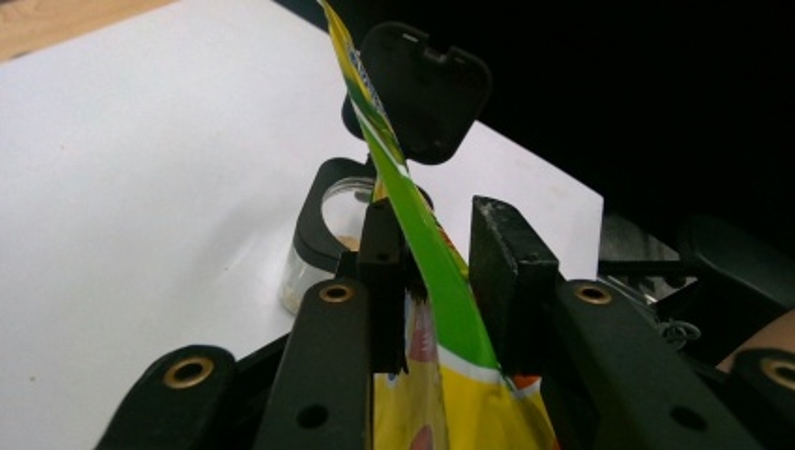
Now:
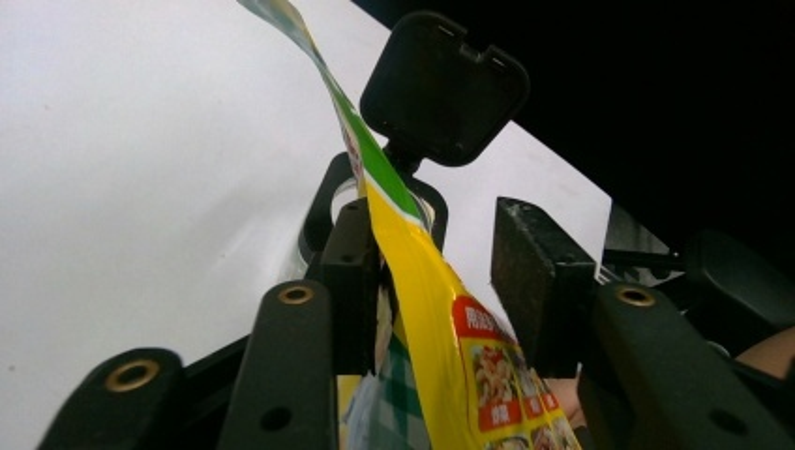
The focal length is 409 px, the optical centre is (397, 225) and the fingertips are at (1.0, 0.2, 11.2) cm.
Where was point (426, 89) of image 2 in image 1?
[399, 92]
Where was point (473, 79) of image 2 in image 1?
[439, 79]
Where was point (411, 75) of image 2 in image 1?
[383, 81]
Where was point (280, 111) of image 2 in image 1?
[272, 136]
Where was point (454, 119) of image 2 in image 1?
[428, 118]
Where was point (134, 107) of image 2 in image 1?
[140, 142]
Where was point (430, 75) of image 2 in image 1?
[400, 80]
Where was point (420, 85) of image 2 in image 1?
[393, 89]
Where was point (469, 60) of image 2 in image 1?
[433, 62]
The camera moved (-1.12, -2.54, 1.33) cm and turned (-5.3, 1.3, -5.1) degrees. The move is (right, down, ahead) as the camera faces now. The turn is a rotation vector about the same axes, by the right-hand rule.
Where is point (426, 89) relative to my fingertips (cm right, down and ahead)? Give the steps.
Same point in image 1: (399, 92)
Lens distortion: small
Corrected for the turn = (399, 92) rotated by (5.3, -1.3, 5.1) degrees = (404, 49)
Shift in y = 49 − 89 = -40 px
Pixels from centre = 49 − 225 = -176 px
Depth = (focal length × move down − pixels from centre × move ahead) / shift = (409 × (-2.54) − (-176) × 1.33) / (-40) = (-1038.86 − (-234.08)) / (-40) = -804.78 / (-40) = 20.1 cm
Right of the camera = (x − centre x) × depth / focal length = (426 − 397) × 20.1 / 409 = 1.4 cm
Down from the camera = (y − centre y) × depth / focal length = (89 − 225) × 20.1 / 409 = -6.7 cm
From the fingertips = (right, down, depth) − fingertips = (1.4, -6.7, 20.1) − (1.0, 0.2, 11.2) = (0.4, -6.9, 8.9) cm
Between the fingers? no
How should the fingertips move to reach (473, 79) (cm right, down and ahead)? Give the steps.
Same point in image 1: (439, 79)
Lens distortion: small
Corrected for the turn = (439, 79) rotated by (5.3, -1.3, 5.1) degrees = (446, 39)
Shift in y = 39 − 79 = -40 px
Pixels from centre = 39 − 225 = -186 px
Depth = (focal length × move down − pixels from centre × move ahead) / shift = (409 × (-2.54) − (-186) × 1.33) / (-40) = (-1038.86 − (-247.38)) / (-40) = -791.48 / (-40) = 19.8 cm
Right of the camera = (x − centre x) × depth / focal length = (473 − 397) × 19.8 / 409 = 3.7 cm
Down from the camera = (y − centre y) × depth / focal length = (79 − 225) × 19.8 / 409 = -7.1 cm
From the fingertips = (right, down, depth) − fingertips = (3.7, -7.1, 19.8) − (1.0, 0.2, 11.2) = (2.7, -7.3, 8.6) cm
Between the fingers? no
